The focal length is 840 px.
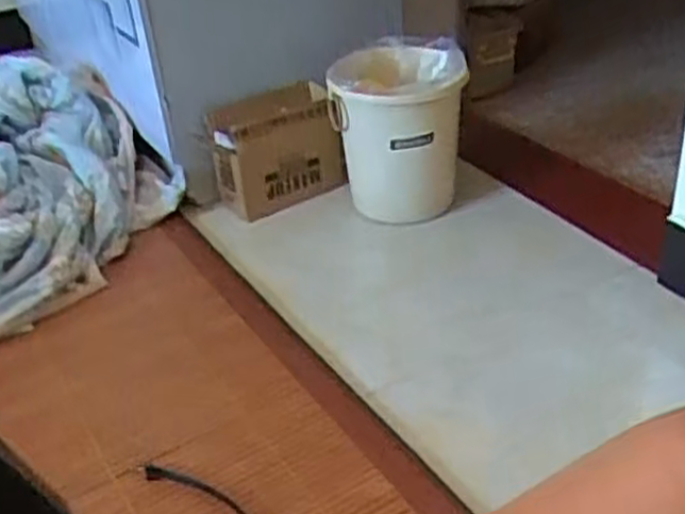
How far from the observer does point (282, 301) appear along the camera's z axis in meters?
1.424

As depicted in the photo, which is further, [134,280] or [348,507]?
[134,280]

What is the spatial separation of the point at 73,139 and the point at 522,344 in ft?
3.598

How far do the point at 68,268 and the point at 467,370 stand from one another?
27.39 inches

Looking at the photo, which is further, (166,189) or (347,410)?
(166,189)

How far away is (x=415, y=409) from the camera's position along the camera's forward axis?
1167mm

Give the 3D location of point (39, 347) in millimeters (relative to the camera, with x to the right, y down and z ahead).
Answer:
(-476, 143, 1374)

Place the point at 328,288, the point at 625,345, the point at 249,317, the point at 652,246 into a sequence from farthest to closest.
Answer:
the point at 652,246
the point at 328,288
the point at 249,317
the point at 625,345

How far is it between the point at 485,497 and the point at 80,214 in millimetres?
857

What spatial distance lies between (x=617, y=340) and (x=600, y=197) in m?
0.437

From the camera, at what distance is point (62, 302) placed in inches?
55.42

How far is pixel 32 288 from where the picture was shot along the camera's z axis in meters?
1.391

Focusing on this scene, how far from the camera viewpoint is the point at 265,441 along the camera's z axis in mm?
1065

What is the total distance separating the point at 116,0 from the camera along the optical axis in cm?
205.4

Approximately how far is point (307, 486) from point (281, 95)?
0.700 m

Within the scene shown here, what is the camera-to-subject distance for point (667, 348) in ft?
3.955

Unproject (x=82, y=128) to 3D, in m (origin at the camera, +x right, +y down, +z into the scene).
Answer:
(-0.551, -0.274, 1.842)

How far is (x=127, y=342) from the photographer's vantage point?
1.375m

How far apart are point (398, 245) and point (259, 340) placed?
381 millimetres

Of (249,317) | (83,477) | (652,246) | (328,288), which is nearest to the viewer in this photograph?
(83,477)

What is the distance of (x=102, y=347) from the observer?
136.9cm

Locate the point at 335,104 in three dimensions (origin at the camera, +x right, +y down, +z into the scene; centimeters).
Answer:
(-1.1, -25.7, 143.2)

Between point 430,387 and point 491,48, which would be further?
point 491,48
